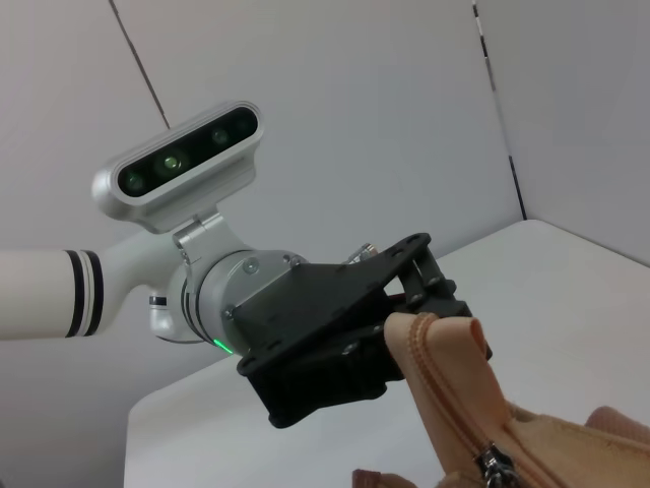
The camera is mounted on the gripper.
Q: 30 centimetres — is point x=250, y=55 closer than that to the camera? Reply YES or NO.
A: NO
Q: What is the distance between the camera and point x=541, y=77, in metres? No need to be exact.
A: 0.71
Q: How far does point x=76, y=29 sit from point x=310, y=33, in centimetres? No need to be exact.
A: 26
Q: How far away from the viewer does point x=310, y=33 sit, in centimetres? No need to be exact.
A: 75
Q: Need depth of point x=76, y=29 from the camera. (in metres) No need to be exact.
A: 0.68
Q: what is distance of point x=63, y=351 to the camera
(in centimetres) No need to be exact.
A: 79
